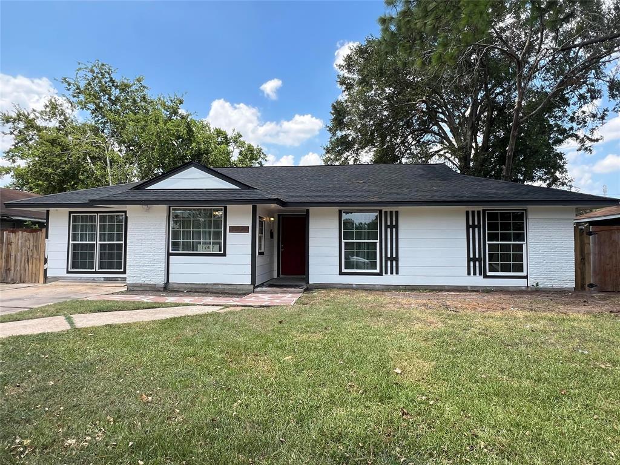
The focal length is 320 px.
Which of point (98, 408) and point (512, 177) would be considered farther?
point (512, 177)

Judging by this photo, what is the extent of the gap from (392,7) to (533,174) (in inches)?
595

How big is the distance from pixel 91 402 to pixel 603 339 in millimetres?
6041

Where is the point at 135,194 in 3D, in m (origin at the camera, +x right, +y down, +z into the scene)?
(-4.96, -1.09, 9.16)

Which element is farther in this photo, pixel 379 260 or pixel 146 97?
pixel 146 97

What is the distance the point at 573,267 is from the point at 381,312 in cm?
651

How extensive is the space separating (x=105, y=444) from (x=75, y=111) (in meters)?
30.2

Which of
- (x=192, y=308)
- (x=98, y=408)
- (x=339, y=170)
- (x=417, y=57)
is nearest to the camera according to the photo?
(x=98, y=408)

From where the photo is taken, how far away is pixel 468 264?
9.24m

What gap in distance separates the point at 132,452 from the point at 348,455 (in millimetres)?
1396

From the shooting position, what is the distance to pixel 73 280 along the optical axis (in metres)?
10.8

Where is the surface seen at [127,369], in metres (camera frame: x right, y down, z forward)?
(-1.92, 1.43, 3.38)

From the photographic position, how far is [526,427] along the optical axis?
236 cm

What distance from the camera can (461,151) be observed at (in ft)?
60.4

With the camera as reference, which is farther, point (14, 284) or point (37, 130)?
point (37, 130)

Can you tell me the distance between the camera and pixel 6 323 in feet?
17.4

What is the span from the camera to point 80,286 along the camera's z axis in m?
9.80

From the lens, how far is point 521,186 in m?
9.56

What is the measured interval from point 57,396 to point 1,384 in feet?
2.36

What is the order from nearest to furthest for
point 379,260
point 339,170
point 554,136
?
point 379,260
point 339,170
point 554,136

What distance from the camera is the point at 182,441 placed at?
7.22 feet

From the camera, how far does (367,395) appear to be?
2820 millimetres

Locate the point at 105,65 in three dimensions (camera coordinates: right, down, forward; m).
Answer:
(-15.99, -13.10, 25.22)
